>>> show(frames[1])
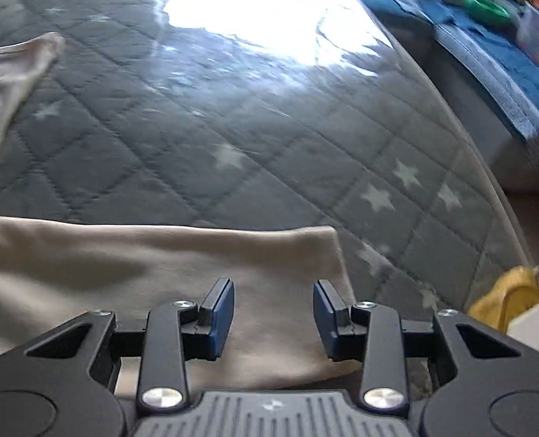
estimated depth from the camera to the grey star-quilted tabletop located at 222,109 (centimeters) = 27.2
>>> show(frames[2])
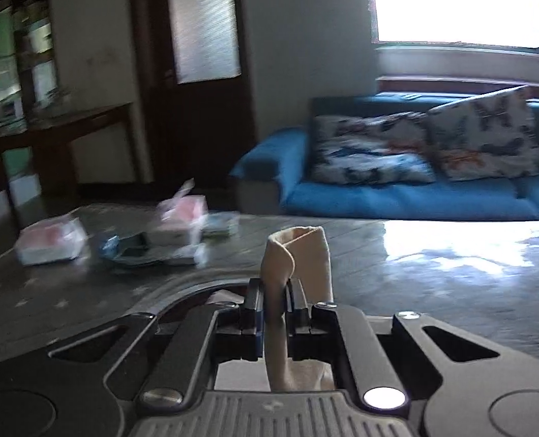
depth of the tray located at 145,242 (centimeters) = 66.3
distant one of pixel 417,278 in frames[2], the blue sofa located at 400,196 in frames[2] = blue sofa located at 400,196 in frames[2]
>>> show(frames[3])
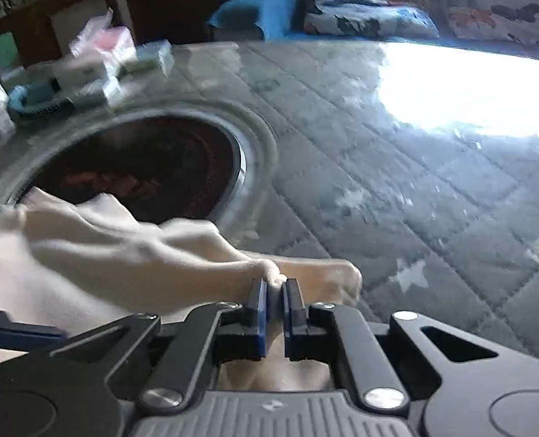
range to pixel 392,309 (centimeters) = 18.7
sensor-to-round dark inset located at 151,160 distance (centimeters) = 32.9
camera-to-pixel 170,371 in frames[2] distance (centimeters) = 6.7
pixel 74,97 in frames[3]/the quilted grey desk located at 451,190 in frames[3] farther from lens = pixel 74,97 in frames[3]
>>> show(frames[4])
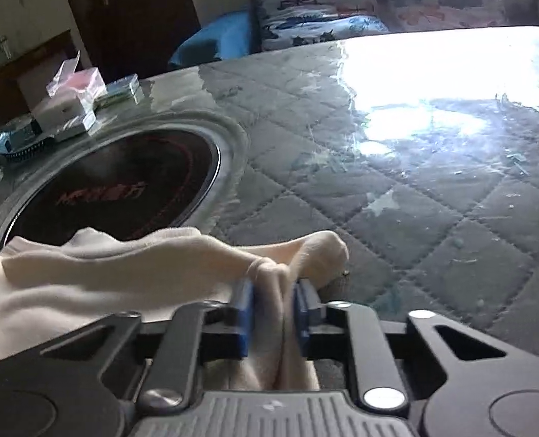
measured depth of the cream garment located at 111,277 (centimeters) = 18.5
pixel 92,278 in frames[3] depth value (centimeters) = 19.0
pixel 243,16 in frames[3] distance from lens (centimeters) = 124.9
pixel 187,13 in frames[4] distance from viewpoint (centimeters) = 201.1
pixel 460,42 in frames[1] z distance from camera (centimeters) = 132.8
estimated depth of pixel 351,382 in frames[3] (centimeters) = 6.3
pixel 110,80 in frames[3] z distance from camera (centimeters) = 45.3
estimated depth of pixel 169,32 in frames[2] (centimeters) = 250.7
